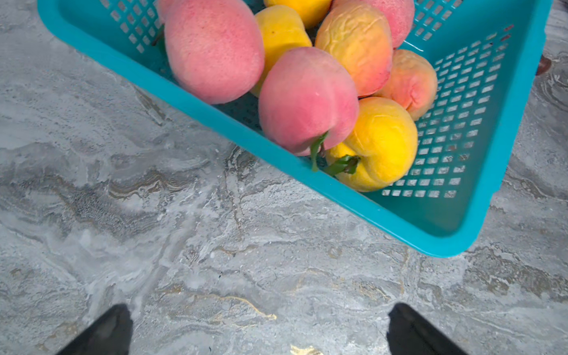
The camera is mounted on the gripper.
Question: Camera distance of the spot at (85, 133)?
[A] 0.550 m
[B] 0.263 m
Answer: B

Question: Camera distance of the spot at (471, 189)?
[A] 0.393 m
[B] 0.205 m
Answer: B

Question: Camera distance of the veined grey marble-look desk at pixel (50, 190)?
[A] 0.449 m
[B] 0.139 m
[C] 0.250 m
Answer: C

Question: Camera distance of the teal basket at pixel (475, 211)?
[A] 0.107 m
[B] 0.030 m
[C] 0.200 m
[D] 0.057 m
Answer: C

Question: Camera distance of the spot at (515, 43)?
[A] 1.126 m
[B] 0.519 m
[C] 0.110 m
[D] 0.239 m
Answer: D

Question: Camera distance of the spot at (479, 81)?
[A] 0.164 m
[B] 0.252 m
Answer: B

